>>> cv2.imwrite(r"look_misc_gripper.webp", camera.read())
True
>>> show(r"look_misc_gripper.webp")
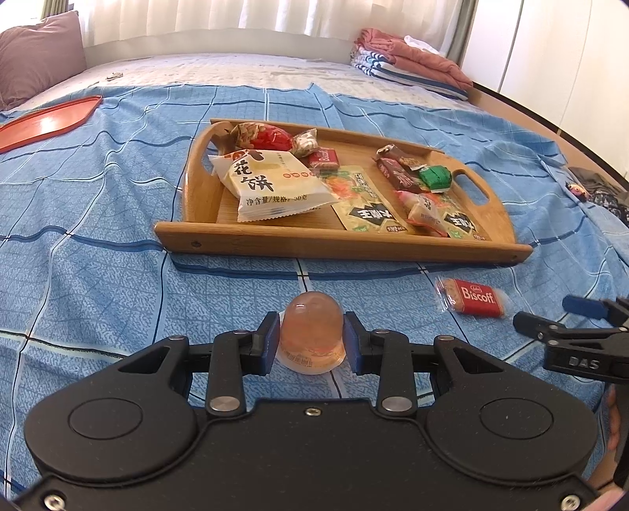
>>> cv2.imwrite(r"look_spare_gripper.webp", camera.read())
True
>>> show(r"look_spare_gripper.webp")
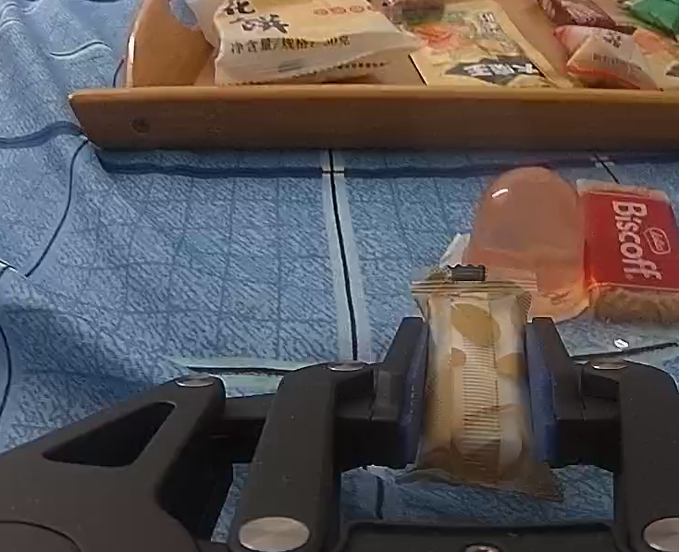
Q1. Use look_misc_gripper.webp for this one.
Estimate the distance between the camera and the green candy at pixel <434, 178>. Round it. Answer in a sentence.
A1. Relative to the camera, the green candy at pixel <434, 178> sits at a depth of 0.35 m.

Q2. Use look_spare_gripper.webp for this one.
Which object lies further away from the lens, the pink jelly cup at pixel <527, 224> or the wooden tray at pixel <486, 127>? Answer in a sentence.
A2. Of the pink jelly cup at pixel <527, 224> and the wooden tray at pixel <486, 127>, the more distant from the viewpoint is the wooden tray.

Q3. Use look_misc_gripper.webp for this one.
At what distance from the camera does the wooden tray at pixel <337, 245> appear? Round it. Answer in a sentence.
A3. Seen from the camera, the wooden tray at pixel <337, 245> lies at a depth of 0.22 m.

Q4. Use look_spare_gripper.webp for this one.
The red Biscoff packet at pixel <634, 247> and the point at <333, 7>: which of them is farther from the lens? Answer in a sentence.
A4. When the red Biscoff packet at pixel <634, 247> and the point at <333, 7> are compared by camera distance, the farther is the point at <333, 7>.

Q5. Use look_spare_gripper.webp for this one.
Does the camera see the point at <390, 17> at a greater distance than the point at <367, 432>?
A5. yes

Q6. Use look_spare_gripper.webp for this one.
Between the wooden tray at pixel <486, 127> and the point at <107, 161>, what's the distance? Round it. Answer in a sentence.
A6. Taking depth into account, the wooden tray at pixel <486, 127> and the point at <107, 161> are 0.16 m apart.

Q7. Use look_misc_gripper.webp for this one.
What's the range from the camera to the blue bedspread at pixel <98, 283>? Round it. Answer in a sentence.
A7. Relative to the camera, the blue bedspread at pixel <98, 283> sits at a depth of 0.17 m.

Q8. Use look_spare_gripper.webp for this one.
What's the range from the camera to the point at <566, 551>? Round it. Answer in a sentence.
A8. The distance between the lens and the point at <566, 551> is 0.06 m.

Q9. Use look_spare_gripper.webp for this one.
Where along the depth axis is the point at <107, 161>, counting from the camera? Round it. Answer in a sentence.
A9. Measured from the camera, the point at <107, 161> is 0.27 m away.

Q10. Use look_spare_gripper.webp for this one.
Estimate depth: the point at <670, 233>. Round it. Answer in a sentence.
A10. By my estimate, the point at <670, 233> is 0.21 m from the camera.

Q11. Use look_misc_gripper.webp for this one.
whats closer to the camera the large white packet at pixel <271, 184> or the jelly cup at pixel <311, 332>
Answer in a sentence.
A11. Comparing the large white packet at pixel <271, 184> and the jelly cup at pixel <311, 332>, the smaller distance from the camera belongs to the jelly cup.

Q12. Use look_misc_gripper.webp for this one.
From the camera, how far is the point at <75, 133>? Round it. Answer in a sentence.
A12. The distance between the camera and the point at <75, 133> comes out to 0.35 m.

